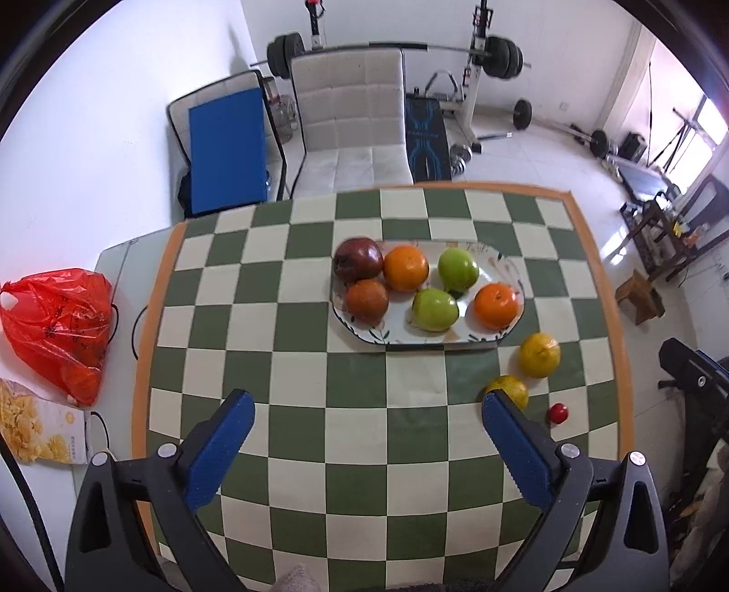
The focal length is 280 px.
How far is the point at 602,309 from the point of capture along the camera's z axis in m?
0.372

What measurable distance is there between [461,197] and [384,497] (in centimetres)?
50.4

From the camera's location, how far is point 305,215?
18.45 inches

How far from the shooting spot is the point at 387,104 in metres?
0.815

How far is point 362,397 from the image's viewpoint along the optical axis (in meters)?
0.352

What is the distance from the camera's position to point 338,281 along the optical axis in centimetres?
38.3

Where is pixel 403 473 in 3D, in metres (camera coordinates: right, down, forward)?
(0.047, 0.209, 0.311)

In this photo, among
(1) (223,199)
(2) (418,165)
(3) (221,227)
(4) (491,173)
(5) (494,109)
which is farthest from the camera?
(5) (494,109)

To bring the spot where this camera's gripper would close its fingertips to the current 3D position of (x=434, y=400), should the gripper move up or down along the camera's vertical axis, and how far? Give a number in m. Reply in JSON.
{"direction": "down", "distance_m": 0.084}

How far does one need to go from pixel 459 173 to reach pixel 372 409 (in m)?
1.486

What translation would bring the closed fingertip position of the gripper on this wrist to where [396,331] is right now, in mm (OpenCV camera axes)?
(40, -5, 240)

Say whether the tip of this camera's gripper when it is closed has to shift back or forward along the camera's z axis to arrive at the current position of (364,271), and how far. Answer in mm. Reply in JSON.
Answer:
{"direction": "forward", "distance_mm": 214}

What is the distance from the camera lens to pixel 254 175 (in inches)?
32.26

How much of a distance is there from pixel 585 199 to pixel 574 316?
69.24 inches

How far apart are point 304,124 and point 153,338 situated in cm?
90.5

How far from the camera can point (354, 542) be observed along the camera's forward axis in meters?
0.275

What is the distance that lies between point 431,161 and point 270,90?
1174 millimetres

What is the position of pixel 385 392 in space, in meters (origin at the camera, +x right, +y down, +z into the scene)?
(0.024, 0.108, 0.352)

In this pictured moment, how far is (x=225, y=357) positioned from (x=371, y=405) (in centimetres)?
22.7

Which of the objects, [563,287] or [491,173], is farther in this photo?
[491,173]

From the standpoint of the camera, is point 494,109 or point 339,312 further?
point 494,109

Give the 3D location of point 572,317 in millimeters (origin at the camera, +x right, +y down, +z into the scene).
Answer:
(342, 14, 372)

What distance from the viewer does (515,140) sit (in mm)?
1634

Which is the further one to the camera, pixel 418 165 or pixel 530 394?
pixel 418 165

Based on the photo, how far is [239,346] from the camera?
385 millimetres

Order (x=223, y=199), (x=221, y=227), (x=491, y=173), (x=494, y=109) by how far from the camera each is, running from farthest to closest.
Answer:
(x=494, y=109) → (x=491, y=173) → (x=223, y=199) → (x=221, y=227)

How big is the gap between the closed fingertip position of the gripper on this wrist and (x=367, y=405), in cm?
23.5
